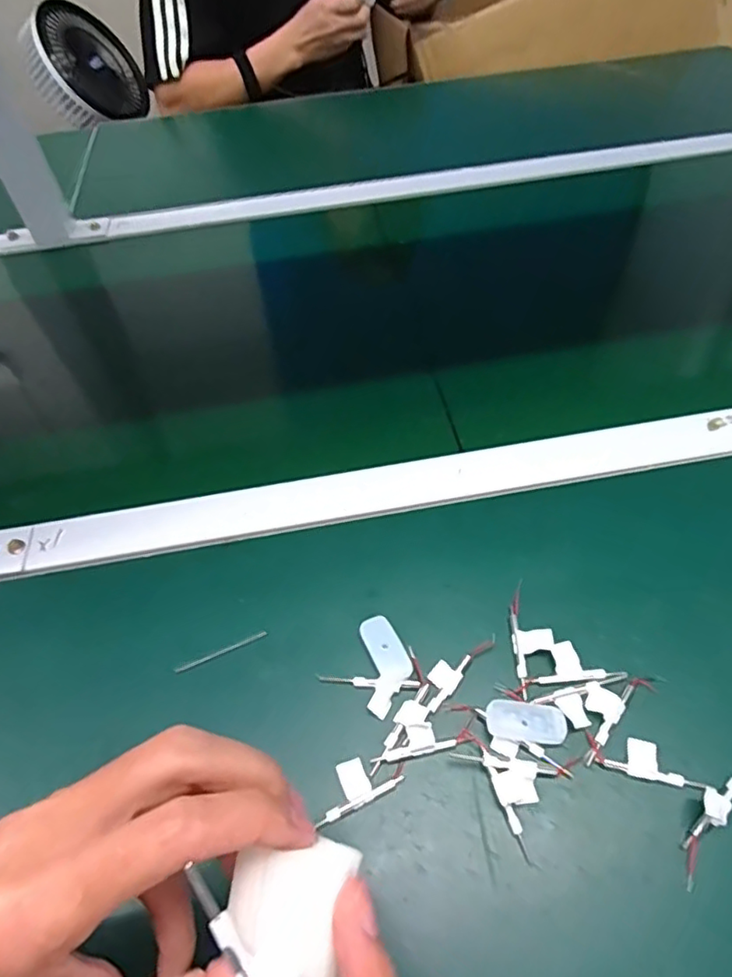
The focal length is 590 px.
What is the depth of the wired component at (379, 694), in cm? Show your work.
Edge pixels: (318, 681), (420, 684)
Real size ≈ 5.8 cm
Size in the image = sqrt((420 - 318)^2 + (684 - 681)^2) = 102 px
Distance from the camera = focal length * real size / size in the image = 590 * 5.8 / 102 = 33.5 cm
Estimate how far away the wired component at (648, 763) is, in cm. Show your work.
Edge pixels: (594, 759), (708, 787)
Real size ≈ 6.3 cm
Size in the image = sqrt((708 - 594)^2 + (787 - 759)^2) = 117 px
Distance from the camera = focal length * real size / size in the image = 590 * 6.3 / 117 = 31.8 cm
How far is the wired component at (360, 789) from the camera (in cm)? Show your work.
Edge pixels: (315, 824), (404, 775)
Real size ≈ 5.4 cm
Size in the image = sqrt((404 - 315)^2 + (824 - 775)^2) = 102 px
Distance from the camera = focal length * real size / size in the image = 590 * 5.4 / 102 = 31.2 cm
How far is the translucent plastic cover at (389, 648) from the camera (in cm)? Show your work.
Edge pixels: (370, 617), (402, 680)
Real size ≈ 4.2 cm
Size in the image = sqrt((402 - 370)^2 + (680 - 617)^2) = 71 px
Distance from the camera = focal length * real size / size in the image = 590 * 4.2 / 71 = 34.9 cm
